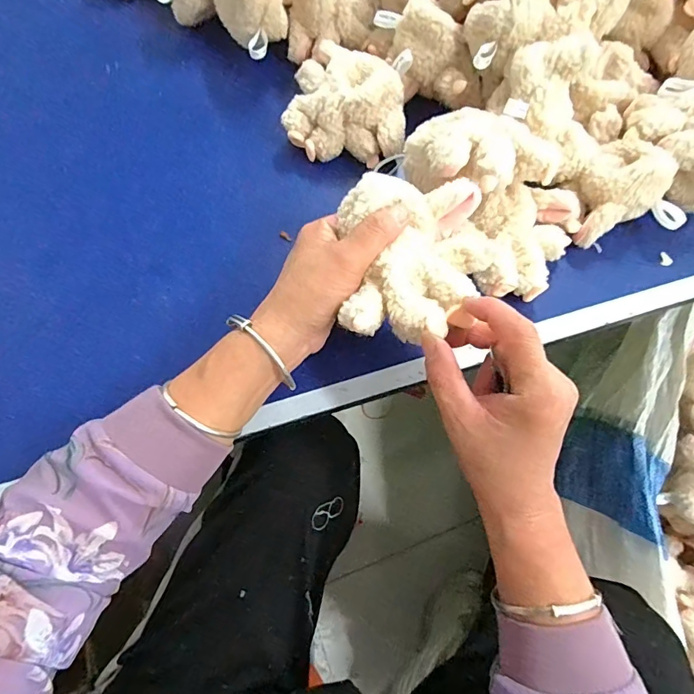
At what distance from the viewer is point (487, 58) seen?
39.2 cm

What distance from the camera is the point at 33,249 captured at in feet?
1.426

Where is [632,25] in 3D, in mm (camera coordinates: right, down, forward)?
(272, -307, 435)

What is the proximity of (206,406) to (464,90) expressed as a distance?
37.0 centimetres

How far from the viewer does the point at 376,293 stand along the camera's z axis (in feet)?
1.011

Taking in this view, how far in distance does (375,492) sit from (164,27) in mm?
779

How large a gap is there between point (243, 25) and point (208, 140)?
0.117 m

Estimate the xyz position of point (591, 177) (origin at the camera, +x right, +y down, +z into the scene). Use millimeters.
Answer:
(215, -149, 402)

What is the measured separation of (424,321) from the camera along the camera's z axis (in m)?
0.290

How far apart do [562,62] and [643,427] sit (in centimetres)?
40.0

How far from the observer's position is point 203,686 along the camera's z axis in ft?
1.292

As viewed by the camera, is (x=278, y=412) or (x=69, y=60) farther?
(x=69, y=60)

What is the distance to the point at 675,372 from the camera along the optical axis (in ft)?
1.806

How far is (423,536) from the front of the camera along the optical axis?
82.4 cm

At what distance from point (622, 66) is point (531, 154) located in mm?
187

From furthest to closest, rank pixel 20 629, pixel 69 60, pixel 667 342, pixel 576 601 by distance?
pixel 667 342 > pixel 69 60 > pixel 576 601 > pixel 20 629

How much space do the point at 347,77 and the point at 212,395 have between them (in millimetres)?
320

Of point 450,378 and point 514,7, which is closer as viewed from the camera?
point 450,378

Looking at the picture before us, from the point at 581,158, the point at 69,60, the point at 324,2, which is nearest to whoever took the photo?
the point at 581,158

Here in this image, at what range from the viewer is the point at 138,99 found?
0.482 meters

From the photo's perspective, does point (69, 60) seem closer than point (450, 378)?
No

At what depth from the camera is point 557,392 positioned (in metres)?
0.259

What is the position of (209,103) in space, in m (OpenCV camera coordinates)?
(-0.144, -0.256, 0.479)
